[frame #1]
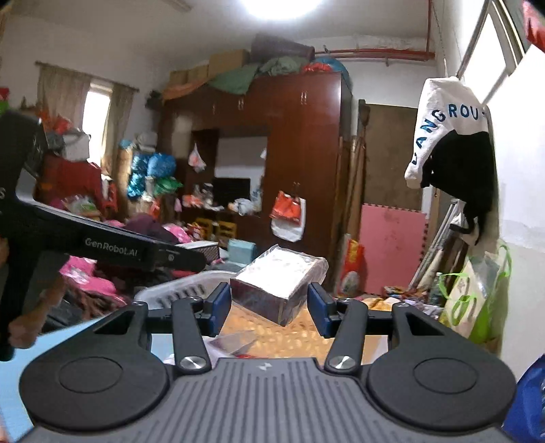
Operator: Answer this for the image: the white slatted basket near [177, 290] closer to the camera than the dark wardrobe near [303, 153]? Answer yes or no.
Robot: yes
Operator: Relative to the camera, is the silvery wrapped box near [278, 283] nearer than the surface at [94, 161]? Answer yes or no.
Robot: yes
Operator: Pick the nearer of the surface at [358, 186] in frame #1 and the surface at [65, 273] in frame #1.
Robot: the surface at [65, 273] in frame #1
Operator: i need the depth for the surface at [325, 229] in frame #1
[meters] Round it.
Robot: about 2.4 m
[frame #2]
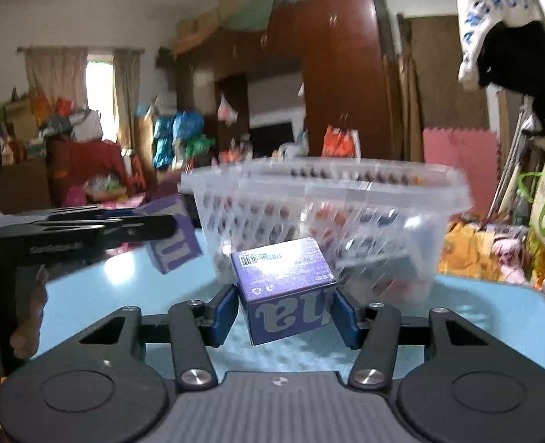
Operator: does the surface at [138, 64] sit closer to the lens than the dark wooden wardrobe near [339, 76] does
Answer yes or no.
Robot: no
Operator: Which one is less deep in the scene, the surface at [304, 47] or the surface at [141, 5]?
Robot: the surface at [304, 47]
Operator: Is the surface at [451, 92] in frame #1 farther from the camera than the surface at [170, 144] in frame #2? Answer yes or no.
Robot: no
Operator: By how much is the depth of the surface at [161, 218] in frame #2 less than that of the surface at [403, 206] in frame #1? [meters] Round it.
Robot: 2.3 m
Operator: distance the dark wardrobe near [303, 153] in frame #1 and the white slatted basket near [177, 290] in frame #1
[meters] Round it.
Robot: about 2.3 m
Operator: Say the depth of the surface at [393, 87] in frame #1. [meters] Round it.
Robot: about 2.4 m
